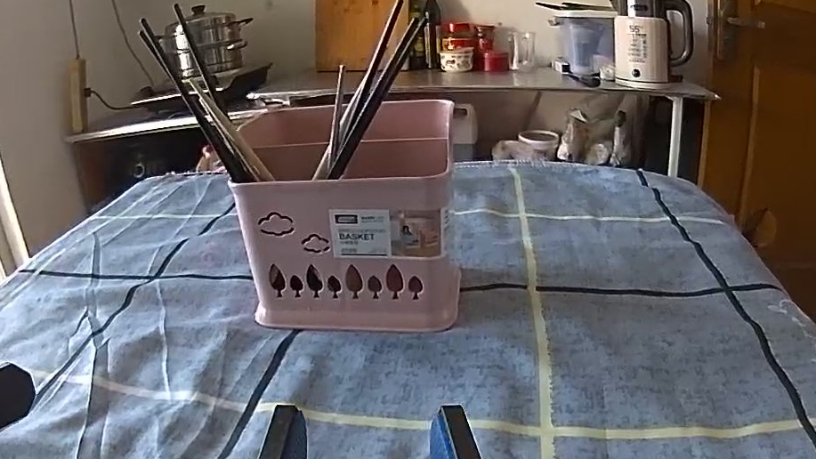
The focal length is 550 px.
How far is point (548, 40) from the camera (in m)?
1.53
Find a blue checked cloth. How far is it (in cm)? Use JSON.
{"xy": [626, 357], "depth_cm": 31.2}
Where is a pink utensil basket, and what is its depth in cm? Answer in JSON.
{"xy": [350, 253], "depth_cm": 36.0}
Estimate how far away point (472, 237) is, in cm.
49.1
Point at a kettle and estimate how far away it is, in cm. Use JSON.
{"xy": [646, 56], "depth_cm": 109.8}
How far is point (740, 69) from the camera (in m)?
1.12
